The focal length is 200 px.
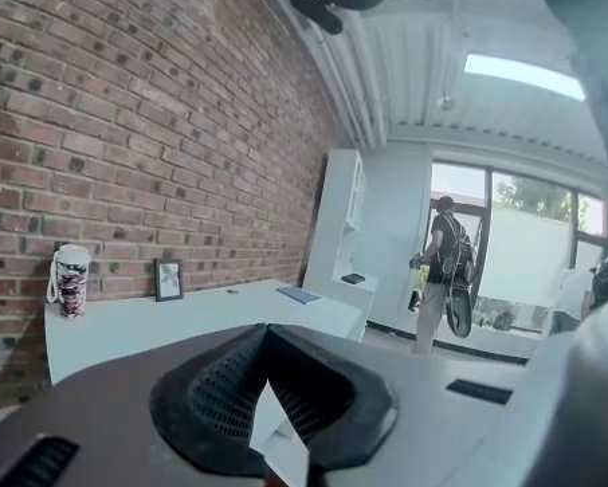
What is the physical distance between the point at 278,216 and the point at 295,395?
126.4 centimetres

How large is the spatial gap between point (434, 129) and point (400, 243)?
1.71 m

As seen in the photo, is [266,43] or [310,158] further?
[310,158]

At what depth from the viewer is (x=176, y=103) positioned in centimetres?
51.3

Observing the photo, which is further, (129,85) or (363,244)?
(363,244)

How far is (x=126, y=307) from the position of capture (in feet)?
1.54

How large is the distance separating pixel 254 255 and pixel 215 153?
24.55 inches

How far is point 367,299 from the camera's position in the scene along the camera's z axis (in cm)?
161.3

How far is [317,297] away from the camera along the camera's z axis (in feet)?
3.73

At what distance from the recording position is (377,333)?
263.1cm

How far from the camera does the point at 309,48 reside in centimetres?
122.2

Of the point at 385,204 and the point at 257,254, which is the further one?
the point at 385,204

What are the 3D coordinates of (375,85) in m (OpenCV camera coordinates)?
(0.704, -1.396, 1.521)

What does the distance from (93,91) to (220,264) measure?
2.769 feet

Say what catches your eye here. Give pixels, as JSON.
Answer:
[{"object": "patterned cup", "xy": [70, 281]}, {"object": "person", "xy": [444, 278]}]

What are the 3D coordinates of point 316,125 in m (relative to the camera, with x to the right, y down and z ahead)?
(0.133, -0.993, 1.566)

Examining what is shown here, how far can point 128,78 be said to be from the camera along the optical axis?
1.108 feet

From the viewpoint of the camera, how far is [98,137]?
0.33 meters
